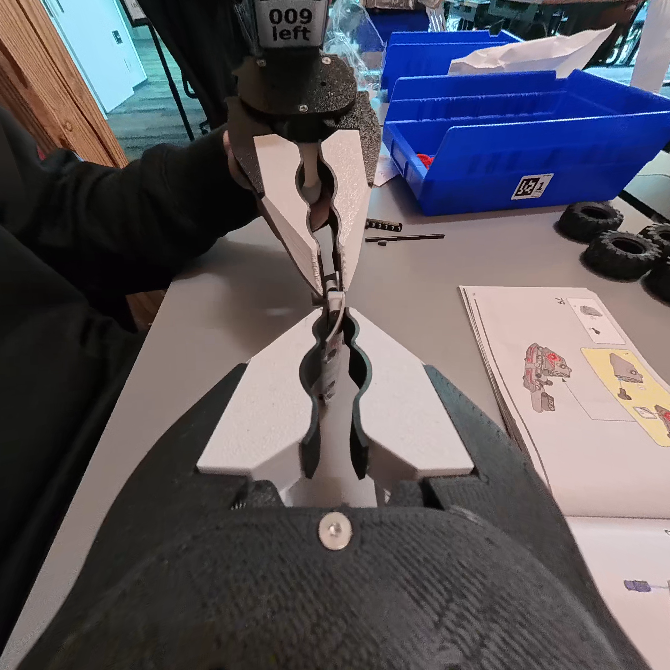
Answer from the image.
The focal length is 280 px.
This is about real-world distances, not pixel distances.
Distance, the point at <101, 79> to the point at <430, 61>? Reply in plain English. ~432.7 cm
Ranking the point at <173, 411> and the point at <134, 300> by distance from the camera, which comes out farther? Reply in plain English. Probably the point at <134, 300>.
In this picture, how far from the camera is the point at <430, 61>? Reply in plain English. Maybe 62.5 cm.
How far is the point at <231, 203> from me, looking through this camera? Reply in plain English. I'd estimate 26.9 cm.
